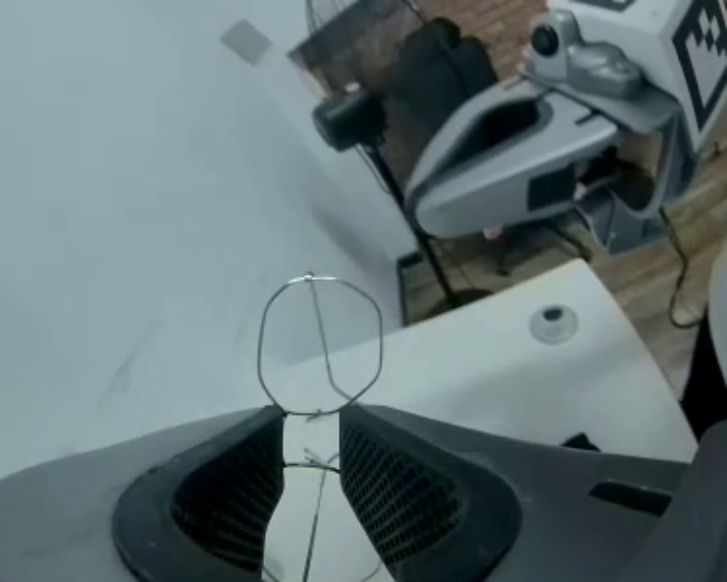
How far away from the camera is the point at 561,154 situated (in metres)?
0.116

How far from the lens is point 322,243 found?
104.8 cm

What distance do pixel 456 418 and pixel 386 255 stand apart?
1.514 metres

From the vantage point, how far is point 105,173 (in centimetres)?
35.2

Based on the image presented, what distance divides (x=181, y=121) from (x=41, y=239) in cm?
48.8

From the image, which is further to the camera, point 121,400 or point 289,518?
point 289,518

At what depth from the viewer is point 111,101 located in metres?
0.381

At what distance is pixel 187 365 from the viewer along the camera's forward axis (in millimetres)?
409

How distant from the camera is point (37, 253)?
233 millimetres

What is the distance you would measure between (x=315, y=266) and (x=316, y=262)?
23 mm

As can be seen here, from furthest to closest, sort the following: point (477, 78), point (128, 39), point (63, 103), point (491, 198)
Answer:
point (477, 78) > point (128, 39) > point (63, 103) > point (491, 198)

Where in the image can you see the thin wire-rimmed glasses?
(316, 346)

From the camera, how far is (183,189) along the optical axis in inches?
20.27

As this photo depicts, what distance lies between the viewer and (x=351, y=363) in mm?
541

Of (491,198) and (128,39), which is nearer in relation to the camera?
(491,198)

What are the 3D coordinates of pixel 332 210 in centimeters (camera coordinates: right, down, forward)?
(-13.3, -36.1, 127.5)

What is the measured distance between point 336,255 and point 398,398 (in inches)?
29.78

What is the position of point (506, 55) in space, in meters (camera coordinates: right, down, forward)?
(0.795, -1.169, 1.207)
